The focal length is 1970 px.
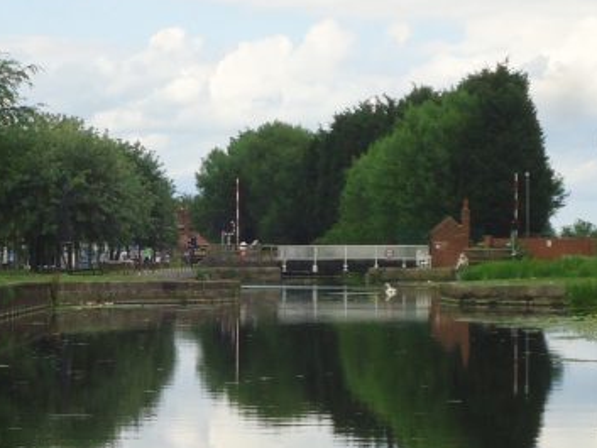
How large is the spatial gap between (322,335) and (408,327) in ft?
23.7

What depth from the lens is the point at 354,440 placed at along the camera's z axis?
82.4ft

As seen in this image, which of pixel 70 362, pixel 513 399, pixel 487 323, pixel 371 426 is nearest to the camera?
pixel 371 426

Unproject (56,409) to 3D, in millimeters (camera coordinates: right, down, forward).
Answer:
(-3708, 2852, 30140)

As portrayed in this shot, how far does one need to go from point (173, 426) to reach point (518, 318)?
43731 millimetres

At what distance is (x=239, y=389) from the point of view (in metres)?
34.8

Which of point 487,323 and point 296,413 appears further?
point 487,323

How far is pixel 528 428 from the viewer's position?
88.4 feet

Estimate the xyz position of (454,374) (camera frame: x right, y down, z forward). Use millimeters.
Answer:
(3053, 2953, 38779)

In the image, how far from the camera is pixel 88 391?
34221 millimetres

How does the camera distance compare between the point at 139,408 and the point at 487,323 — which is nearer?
the point at 139,408

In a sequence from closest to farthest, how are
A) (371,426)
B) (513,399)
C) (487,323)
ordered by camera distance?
(371,426), (513,399), (487,323)

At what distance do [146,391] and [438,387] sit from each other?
5.17 metres

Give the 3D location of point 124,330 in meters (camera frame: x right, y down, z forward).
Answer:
(-5.46, 3.34, 61.74)

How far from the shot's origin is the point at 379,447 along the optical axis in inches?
957

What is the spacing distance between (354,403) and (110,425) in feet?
17.2

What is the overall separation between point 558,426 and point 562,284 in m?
52.2

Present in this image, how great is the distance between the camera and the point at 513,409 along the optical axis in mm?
30079

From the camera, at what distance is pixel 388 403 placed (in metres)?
31.4

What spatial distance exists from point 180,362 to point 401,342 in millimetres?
10233

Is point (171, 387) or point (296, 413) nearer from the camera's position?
point (296, 413)

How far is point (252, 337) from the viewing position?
5689 centimetres

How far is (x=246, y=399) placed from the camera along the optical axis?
32.4 m
